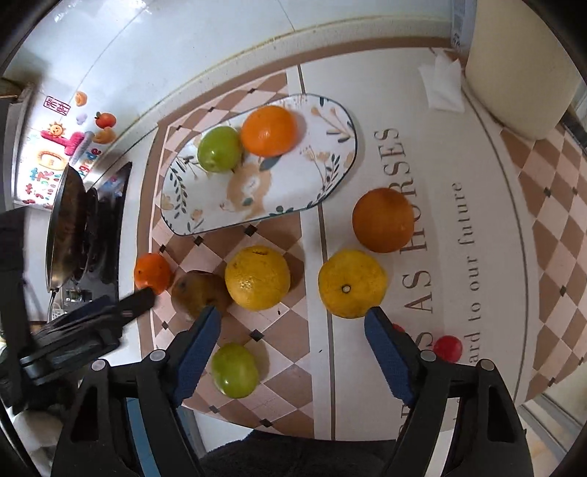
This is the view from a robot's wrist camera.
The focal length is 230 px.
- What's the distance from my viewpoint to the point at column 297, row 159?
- It's 24.1 centimeters away.
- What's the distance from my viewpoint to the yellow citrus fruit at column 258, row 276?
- It's 18.7 centimeters away.
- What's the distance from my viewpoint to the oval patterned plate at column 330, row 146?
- It's 22.7 centimeters away.
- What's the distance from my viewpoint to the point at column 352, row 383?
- It's 19.5 centimeters away.
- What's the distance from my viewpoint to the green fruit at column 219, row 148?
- It's 23.1 centimeters away.
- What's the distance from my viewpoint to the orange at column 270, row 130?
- It's 20.8 centimeters away.
